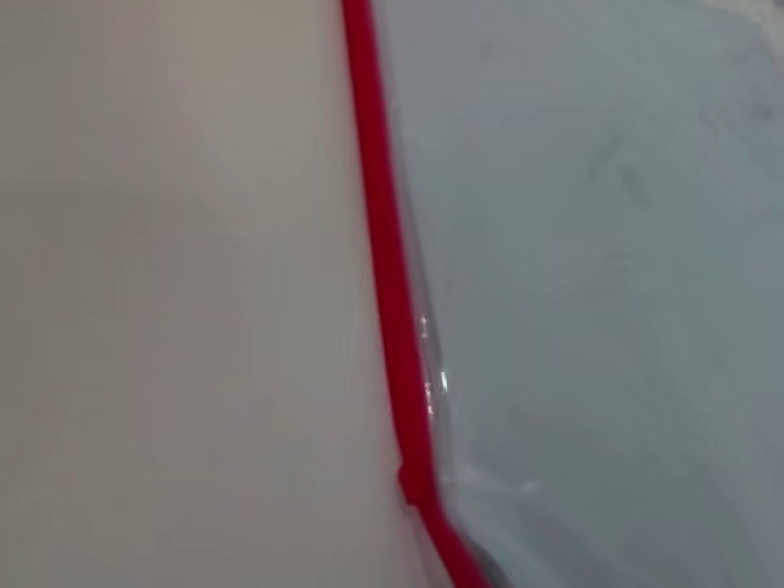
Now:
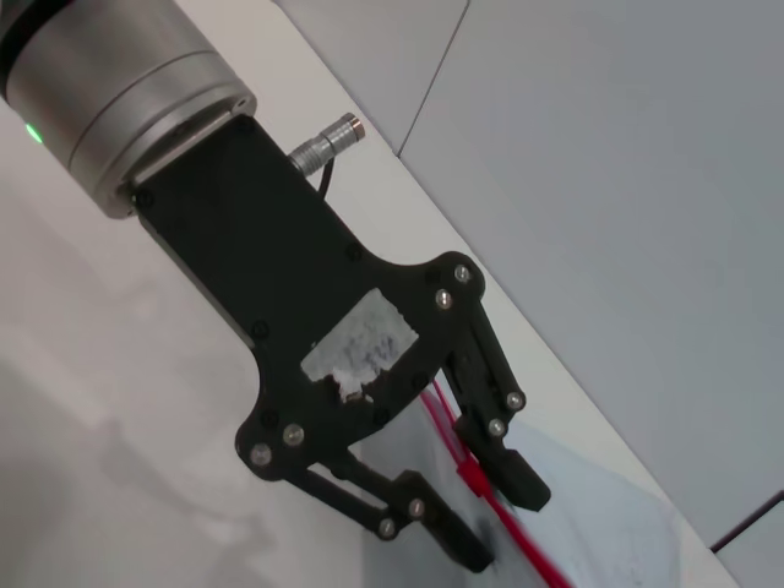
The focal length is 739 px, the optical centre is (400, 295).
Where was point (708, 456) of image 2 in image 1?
out of view
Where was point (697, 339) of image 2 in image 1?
out of view
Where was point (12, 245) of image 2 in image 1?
out of view
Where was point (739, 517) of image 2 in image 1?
out of view
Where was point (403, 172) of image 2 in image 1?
out of view
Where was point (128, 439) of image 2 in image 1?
out of view
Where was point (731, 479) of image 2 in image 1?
out of view
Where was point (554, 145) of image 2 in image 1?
out of view
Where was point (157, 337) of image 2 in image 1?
out of view
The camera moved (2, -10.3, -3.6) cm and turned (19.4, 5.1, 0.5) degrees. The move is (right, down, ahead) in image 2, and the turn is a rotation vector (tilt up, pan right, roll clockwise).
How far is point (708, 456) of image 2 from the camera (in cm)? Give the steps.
Match in image 1: out of view, so can't triangulate
Depth: about 43.7 cm
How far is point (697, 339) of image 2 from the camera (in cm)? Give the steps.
Match in image 1: out of view, so can't triangulate
Depth: about 43.5 cm
